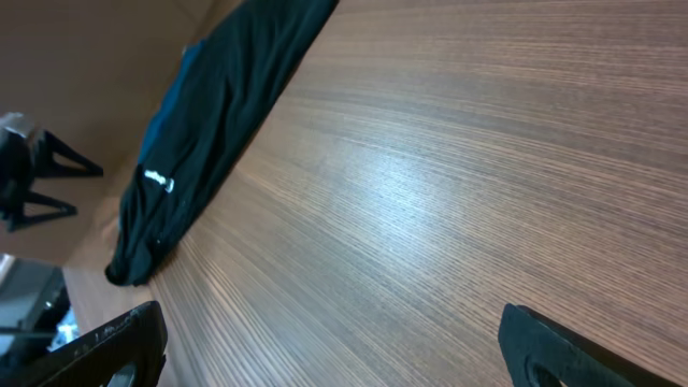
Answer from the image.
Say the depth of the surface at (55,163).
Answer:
Roughly 410mm.
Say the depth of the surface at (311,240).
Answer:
Roughly 385mm.
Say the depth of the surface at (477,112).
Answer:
Roughly 320mm.
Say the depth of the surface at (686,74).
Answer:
Roughly 237mm.
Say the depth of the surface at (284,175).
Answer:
Roughly 451mm.
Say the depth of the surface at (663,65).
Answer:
Roughly 247mm.
